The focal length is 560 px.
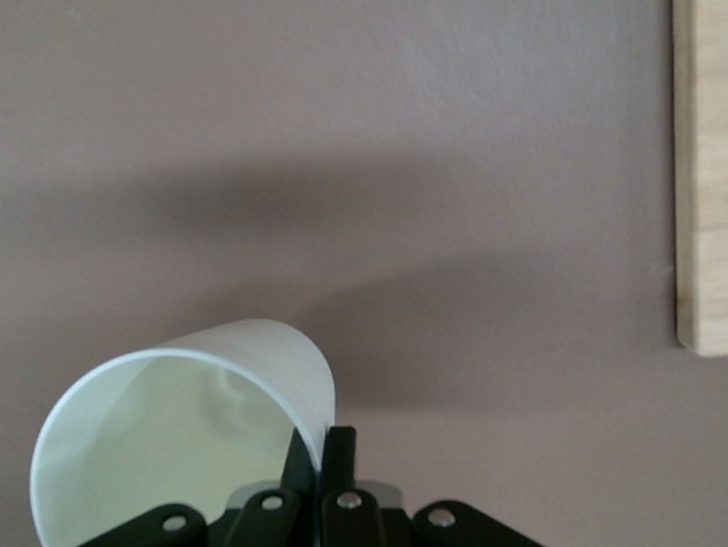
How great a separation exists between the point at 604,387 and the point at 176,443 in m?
0.180

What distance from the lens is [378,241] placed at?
235 mm

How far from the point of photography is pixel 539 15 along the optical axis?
0.691 feet

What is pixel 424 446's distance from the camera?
10.14 inches

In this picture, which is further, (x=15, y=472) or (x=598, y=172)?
(x=15, y=472)

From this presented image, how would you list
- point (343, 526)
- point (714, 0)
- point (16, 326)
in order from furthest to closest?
point (16, 326) > point (714, 0) > point (343, 526)

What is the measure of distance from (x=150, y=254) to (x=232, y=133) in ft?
0.209

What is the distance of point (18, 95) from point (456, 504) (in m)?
0.229

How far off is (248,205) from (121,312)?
7.6cm

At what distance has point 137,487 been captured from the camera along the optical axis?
181mm

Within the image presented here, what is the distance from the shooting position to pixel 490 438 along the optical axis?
0.838 ft

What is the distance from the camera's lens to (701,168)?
0.694 ft

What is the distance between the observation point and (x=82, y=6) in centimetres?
21.5

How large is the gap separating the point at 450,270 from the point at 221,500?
0.125 m

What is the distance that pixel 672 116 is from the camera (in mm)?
219

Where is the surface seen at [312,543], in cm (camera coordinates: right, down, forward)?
(-1.2, 6.2, 13.0)

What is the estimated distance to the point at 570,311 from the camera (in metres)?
0.240

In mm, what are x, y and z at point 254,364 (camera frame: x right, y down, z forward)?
(-29, 24, 150)

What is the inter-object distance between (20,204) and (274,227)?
11.0 cm

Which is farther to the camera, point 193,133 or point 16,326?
point 16,326

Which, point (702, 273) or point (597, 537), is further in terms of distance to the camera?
point (597, 537)

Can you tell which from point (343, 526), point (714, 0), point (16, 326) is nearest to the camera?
point (343, 526)

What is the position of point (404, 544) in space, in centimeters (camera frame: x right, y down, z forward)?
(0.8, 5.3, 11.1)
